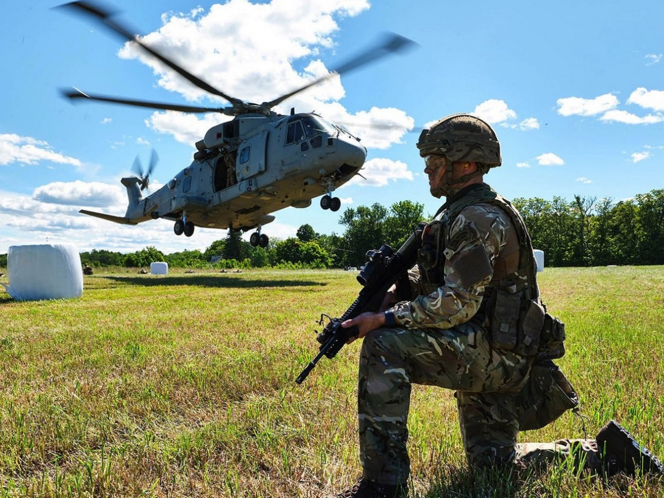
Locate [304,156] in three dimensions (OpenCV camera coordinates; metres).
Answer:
(-0.86, -2.90, 14.38)

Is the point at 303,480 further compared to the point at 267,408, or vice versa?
the point at 267,408

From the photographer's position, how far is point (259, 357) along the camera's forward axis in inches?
184

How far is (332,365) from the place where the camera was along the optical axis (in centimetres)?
450

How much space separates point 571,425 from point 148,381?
3.25 meters

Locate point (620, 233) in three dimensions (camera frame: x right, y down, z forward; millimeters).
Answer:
(42304, -2233, 67938)

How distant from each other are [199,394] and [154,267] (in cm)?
2634

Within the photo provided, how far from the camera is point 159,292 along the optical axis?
12.5 metres

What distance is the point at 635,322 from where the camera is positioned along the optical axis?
265 inches

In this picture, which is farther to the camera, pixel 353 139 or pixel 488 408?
pixel 353 139

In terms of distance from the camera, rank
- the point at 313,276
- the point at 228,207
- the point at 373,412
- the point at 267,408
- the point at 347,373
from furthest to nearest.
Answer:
the point at 313,276, the point at 228,207, the point at 347,373, the point at 267,408, the point at 373,412

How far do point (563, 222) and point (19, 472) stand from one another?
81330 millimetres

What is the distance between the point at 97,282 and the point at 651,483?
18909 mm

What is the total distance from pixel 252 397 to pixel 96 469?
1304 millimetres

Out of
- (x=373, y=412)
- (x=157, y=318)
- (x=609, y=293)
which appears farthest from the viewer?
(x=609, y=293)

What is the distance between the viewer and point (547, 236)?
240 ft

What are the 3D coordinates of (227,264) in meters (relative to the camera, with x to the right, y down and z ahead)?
(-9.93, 1.44, 43.63)

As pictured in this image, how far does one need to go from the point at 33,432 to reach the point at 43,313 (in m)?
6.10

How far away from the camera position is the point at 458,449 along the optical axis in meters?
2.74

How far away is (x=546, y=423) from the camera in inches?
99.9

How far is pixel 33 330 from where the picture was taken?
6.18 metres

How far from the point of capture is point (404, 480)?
216cm
